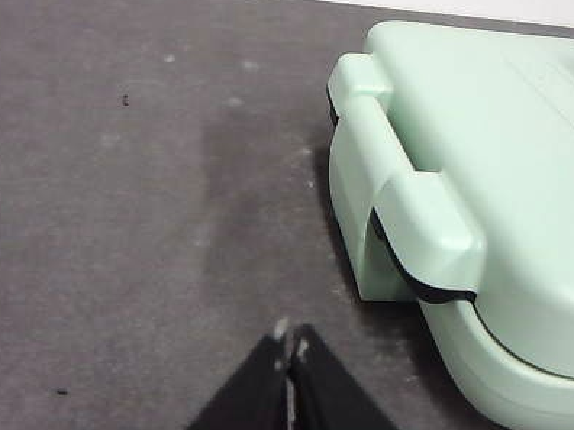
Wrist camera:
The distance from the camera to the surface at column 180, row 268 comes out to 0.313 metres.
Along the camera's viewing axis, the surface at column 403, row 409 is 0.266 metres out.
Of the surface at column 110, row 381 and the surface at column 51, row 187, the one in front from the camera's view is the surface at column 110, row 381.
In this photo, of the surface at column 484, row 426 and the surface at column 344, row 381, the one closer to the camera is the surface at column 344, row 381.
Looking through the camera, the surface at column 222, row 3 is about 0.638 metres away.
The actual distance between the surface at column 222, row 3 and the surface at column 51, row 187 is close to 0.352 metres.
